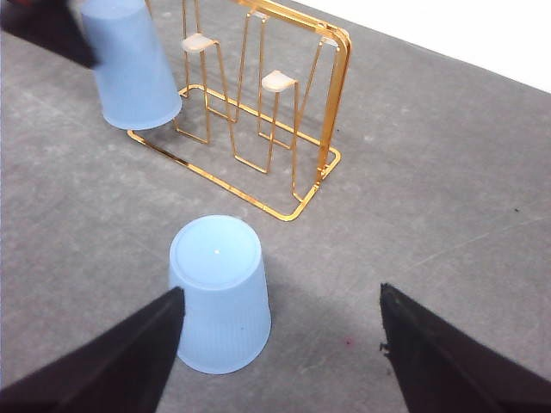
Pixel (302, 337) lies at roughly 32 cm from the camera.
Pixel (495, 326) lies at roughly 34 cm from the camera.
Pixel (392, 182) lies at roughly 44 cm from the camera.
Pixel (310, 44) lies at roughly 63 cm from the camera.
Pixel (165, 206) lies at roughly 40 cm from the camera.
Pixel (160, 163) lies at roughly 43 cm from the camera.
